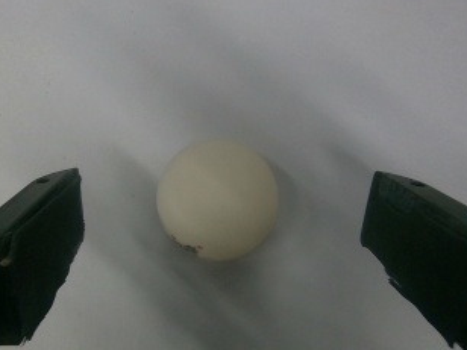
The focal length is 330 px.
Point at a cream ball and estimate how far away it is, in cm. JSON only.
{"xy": [217, 199], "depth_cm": 9.3}
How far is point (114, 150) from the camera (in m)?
0.135
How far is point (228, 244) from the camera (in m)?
0.098
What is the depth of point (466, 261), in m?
0.061
